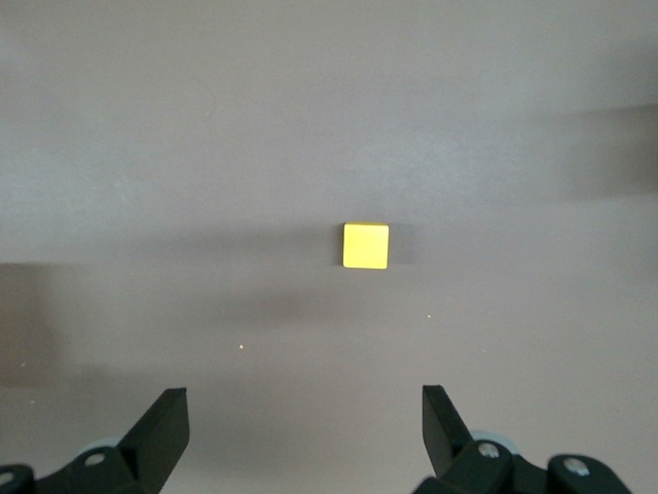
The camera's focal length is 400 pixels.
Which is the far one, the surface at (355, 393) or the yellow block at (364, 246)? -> The surface at (355, 393).
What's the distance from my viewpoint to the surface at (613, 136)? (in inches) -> 17.9 in.
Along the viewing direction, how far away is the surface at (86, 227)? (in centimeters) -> 51.5 cm.
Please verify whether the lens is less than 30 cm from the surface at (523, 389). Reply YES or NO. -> NO.
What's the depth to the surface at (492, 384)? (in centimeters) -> 50.5 cm.
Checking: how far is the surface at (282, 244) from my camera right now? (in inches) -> 19.7 in.
